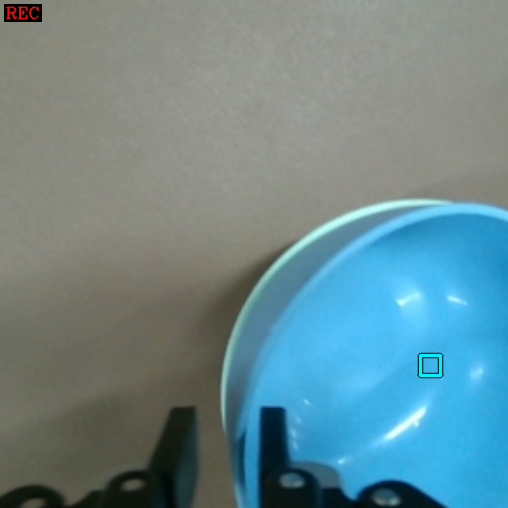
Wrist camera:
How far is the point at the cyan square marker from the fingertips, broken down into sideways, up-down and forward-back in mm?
right 79; up 1; forward 64
